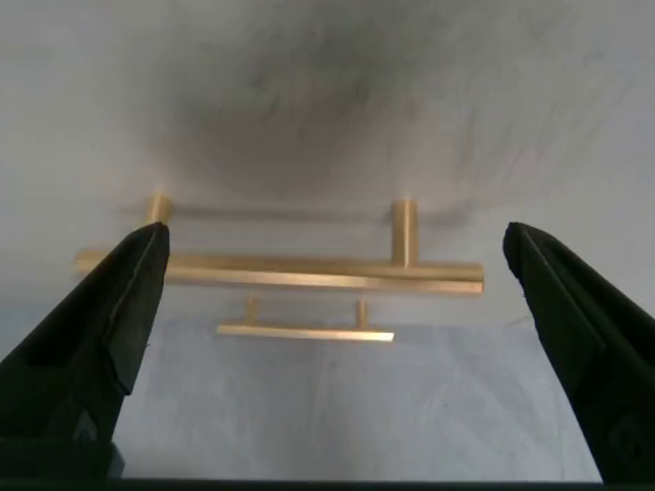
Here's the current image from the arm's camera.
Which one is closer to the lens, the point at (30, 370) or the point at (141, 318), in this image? point at (30, 370)
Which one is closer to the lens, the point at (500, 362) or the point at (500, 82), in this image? point at (500, 82)
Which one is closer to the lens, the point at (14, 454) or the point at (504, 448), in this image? point at (14, 454)
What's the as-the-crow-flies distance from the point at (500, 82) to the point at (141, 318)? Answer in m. 0.108
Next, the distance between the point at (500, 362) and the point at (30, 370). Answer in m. 0.584
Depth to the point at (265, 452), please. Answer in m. 0.560
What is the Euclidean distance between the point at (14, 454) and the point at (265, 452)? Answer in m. 0.552
